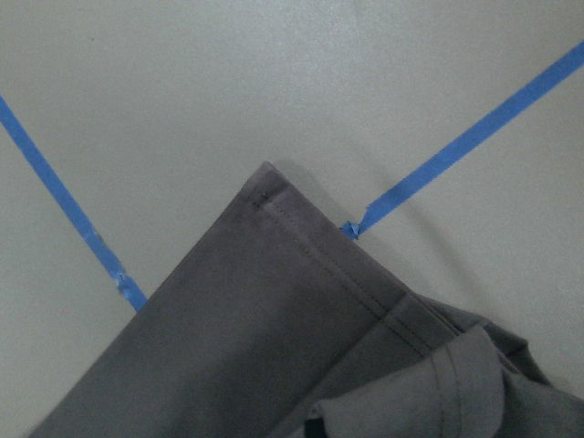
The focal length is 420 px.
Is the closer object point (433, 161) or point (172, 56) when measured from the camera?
point (433, 161)

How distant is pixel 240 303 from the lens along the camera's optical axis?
0.234m

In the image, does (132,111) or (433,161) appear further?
(132,111)

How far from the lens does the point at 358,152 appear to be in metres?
0.226

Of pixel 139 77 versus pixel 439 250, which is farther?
pixel 139 77

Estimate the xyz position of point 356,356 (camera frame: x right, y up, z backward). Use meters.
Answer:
(0.033, -0.074, -0.224)

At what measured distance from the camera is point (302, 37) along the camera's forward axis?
23.1 cm

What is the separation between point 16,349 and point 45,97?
0.155 m

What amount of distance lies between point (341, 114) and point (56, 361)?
0.221m

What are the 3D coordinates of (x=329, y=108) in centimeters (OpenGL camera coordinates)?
(2.0, 5.9, -22.8)

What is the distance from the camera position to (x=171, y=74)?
9.67 inches

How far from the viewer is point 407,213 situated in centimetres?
22.3

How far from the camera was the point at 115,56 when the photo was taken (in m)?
0.251

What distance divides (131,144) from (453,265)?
0.193m

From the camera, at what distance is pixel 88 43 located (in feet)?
0.834

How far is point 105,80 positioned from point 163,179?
0.231ft

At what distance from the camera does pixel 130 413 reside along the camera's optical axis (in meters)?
0.243

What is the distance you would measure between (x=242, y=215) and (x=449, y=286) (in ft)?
0.384

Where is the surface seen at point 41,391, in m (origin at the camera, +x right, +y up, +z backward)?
(-0.151, -0.104, -0.252)

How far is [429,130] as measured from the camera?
22.3cm

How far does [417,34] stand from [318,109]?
6.7cm
